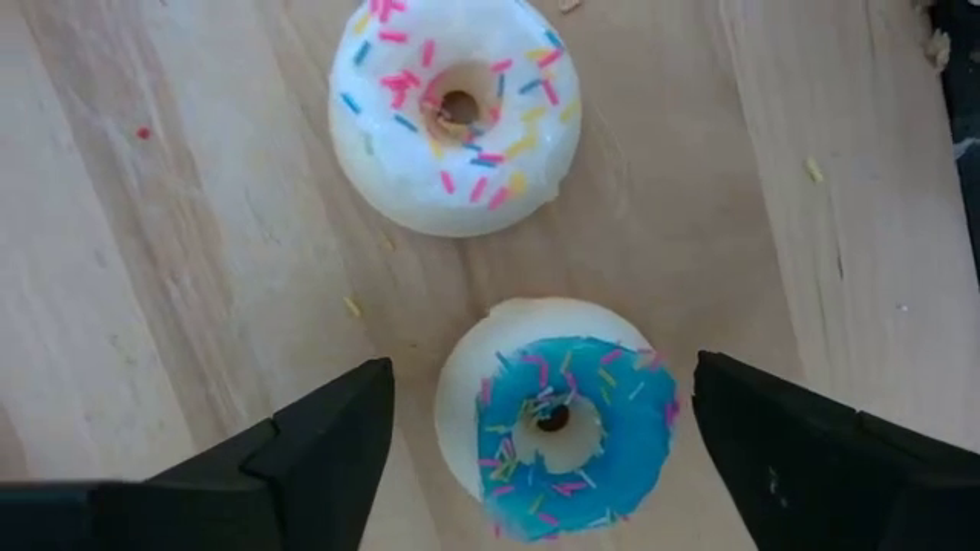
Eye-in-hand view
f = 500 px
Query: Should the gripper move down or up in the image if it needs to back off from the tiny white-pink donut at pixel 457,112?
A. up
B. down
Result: B.
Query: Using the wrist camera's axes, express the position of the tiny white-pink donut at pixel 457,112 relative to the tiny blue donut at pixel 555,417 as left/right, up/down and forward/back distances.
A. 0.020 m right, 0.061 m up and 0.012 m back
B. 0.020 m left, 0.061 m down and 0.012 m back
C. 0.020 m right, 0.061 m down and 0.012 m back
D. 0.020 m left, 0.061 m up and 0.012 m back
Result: D.
